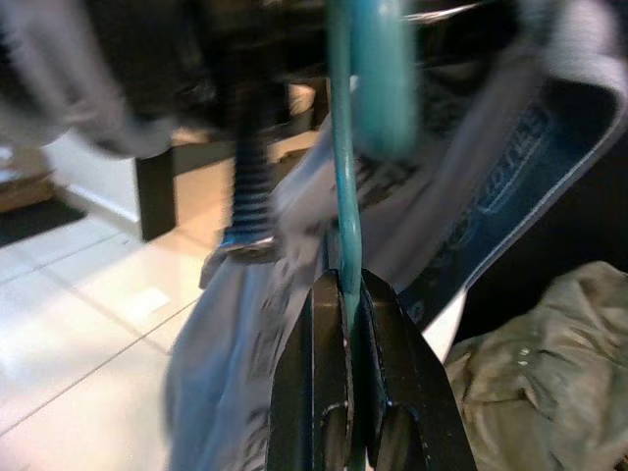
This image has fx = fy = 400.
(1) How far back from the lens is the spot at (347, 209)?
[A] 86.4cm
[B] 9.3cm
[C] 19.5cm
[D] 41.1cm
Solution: B
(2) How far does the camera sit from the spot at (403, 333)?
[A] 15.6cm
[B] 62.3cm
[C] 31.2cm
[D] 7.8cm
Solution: D
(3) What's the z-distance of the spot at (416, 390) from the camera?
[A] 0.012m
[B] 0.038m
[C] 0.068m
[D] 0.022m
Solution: C
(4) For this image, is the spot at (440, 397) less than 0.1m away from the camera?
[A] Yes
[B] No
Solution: A
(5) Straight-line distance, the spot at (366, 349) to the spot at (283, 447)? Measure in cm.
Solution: 2.4cm
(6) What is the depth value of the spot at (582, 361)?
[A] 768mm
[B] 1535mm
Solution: A
